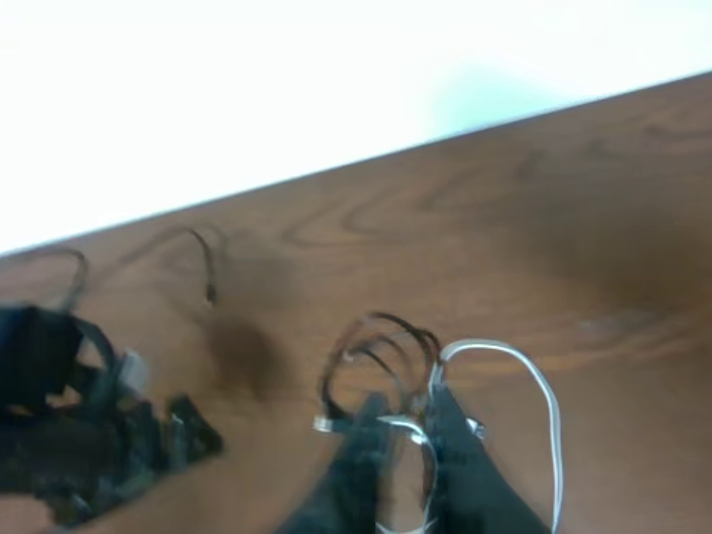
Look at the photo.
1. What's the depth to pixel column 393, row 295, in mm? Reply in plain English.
The range from the camera to pixel column 393, row 295 is 592 mm.
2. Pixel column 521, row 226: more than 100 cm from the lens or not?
no
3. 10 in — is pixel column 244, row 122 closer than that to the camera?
no
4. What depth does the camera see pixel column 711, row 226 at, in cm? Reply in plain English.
The distance between the lens and pixel column 711, row 226 is 49.5 cm.
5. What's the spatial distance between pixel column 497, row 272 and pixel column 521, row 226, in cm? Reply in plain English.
The straight-line distance between pixel column 497, row 272 and pixel column 521, row 226 is 6.8 cm.
